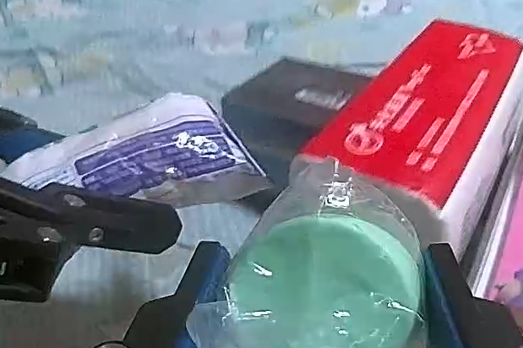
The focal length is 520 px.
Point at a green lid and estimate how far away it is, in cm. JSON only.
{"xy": [327, 290], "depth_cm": 9.9}
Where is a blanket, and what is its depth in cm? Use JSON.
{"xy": [106, 16], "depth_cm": 52.2}
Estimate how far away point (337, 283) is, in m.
0.100
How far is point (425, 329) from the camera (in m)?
0.100
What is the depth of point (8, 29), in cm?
48.4
